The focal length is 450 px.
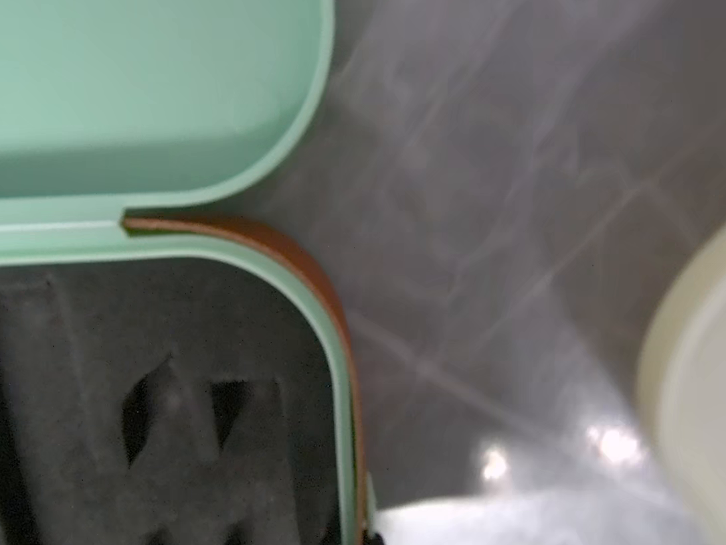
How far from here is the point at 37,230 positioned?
2.77 inches

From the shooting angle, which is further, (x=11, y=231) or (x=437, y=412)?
(x=437, y=412)

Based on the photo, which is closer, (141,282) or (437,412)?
(141,282)

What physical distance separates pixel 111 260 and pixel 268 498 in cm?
5.3

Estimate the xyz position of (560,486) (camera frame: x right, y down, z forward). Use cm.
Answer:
(4.2, 4.3, 9.8)

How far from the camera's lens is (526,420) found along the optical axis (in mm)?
96

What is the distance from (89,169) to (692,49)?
0.337ft

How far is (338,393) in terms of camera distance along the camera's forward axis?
0.272 feet

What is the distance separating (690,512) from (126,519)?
0.12 metres

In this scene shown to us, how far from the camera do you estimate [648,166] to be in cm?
8.3

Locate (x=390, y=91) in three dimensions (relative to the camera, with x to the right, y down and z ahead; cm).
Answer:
(0.5, -3.0, 8.4)

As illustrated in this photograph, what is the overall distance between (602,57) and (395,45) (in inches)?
1.34

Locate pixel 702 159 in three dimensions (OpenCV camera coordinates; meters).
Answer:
(0.056, -0.017, 0.081)

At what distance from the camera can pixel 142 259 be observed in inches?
2.94

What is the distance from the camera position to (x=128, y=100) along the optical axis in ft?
0.26

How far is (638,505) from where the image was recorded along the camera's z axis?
3.82 inches

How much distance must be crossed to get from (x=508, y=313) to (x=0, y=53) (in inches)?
3.98

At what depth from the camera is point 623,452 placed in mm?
95

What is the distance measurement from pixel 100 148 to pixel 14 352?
3.9 cm

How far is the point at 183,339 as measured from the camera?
0.08 metres
